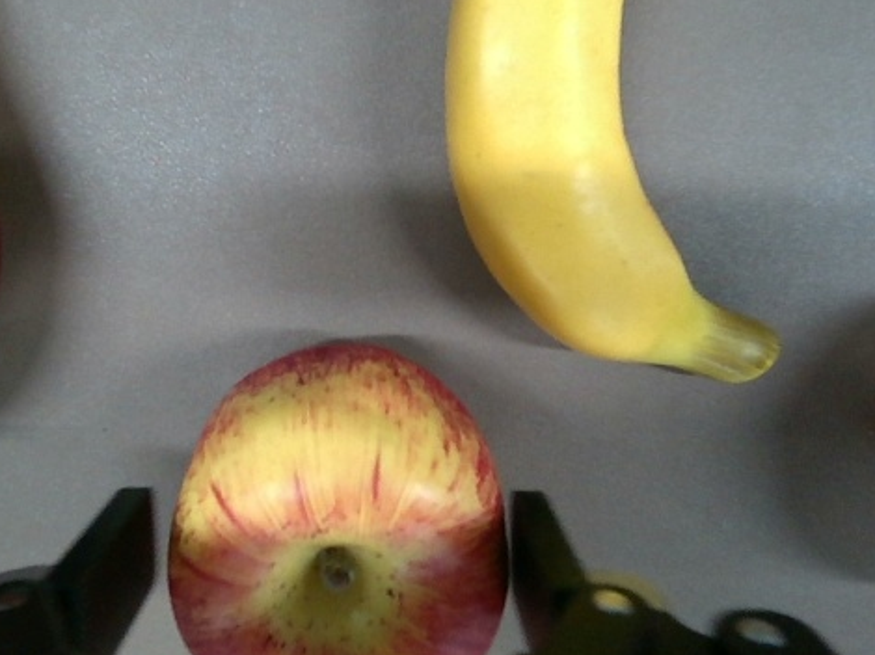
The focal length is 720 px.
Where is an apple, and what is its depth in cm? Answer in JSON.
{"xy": [339, 544], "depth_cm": 12.8}
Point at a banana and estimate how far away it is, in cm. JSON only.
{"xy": [566, 231], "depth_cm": 15.0}
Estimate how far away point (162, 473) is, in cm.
19.4
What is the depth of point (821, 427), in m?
0.190
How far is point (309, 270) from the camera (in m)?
0.187
